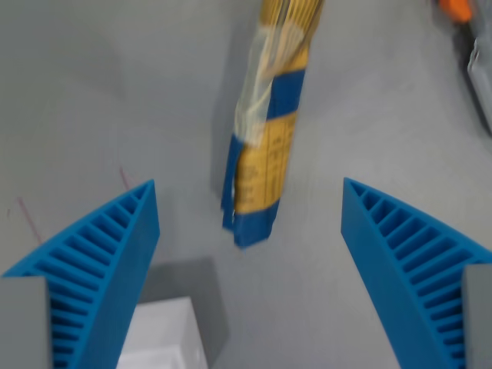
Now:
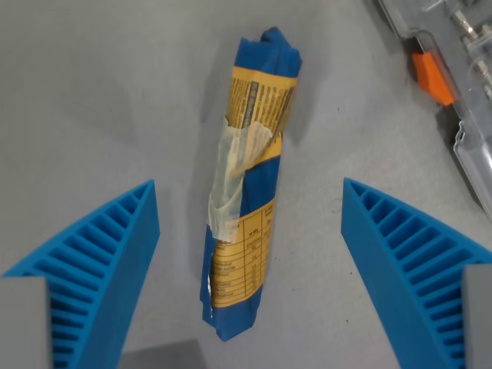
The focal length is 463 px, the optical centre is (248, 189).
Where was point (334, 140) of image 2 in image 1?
[356, 59]
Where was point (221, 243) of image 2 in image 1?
[246, 147]
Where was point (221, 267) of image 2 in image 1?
[245, 172]
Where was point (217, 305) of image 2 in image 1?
[239, 210]
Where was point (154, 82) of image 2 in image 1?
out of view
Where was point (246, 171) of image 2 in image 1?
[274, 76]
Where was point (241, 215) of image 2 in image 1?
[267, 119]
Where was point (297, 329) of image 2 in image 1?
[308, 250]
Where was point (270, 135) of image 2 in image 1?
[301, 38]
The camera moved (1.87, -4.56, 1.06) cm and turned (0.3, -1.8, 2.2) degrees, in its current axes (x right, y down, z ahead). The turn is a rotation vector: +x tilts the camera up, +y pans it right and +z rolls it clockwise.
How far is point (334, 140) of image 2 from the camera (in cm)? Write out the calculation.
Match in image 1: (356, 59)
Lens distortion: small
Corrected for the turn = (356, 59) rotated by (-0.3, 1.8, -2.2) degrees = (366, 56)
Shift in y = 56 − 140 = -84 px
Pixels from centre = 56 − 189 = -133 px
Depth = (focal length × move down − pixels from centre × move ahead) / shift = (463 × (-4.56) − (-133) × 1.06) / (-84) = (-2111.28 − (-140.98)) / (-84) = -1970.3 / (-84) = 23.5 cm
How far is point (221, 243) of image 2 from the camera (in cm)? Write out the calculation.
Match in image 1: (246, 147)
Lens distortion: small
Corrected for the turn = (246, 147) rotated by (-0.3, 1.8, -2.2) degrees = (259, 149)
Shift in y = 149 − 243 = -94 px
Pixels from centre = 149 − 189 = -40 px
Depth = (focal length × move down − pixels from centre × move ahead) / shift = (463 × (-4.56) − (-40) × 1.06) / (-94) = (-2111.28 − (-42.4)) / (-94) = -2068.88 / (-94) = 22.0 cm
